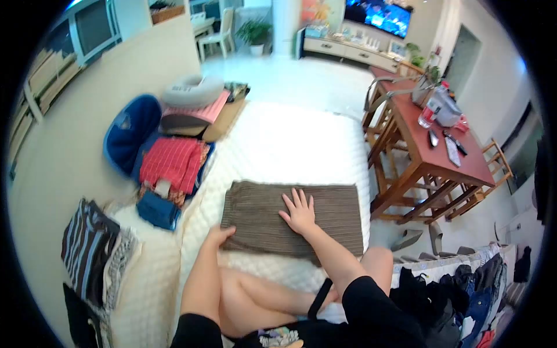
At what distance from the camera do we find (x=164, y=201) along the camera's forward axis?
524 millimetres

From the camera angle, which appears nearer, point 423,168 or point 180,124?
point 423,168

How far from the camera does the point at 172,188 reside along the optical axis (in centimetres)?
52.8

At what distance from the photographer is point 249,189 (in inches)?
23.77

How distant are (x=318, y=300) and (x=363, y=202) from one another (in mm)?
390

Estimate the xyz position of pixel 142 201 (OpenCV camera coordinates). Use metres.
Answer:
(-0.478, 0.076, 0.492)

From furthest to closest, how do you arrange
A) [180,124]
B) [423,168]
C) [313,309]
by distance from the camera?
[180,124] > [423,168] > [313,309]

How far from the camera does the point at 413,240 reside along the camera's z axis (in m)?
0.851

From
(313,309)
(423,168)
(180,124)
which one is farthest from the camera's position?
(180,124)

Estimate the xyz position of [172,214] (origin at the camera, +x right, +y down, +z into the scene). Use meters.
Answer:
(-0.364, 0.122, 0.527)

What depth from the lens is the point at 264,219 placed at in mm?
570

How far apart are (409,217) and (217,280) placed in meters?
1.151

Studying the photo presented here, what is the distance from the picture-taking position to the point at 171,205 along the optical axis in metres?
0.532

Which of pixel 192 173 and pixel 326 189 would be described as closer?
pixel 192 173

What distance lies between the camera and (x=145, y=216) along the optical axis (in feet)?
1.575

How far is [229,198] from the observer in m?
0.585

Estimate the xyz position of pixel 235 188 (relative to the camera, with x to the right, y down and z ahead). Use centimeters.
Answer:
(-14.6, 3.0, 60.4)

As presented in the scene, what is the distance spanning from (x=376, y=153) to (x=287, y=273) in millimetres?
756

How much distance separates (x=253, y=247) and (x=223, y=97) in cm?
64.8

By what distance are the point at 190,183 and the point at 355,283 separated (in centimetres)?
56.1

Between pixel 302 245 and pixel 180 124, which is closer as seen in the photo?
pixel 302 245

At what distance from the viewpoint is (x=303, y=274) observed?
522 mm

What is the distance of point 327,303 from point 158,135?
35.62 inches
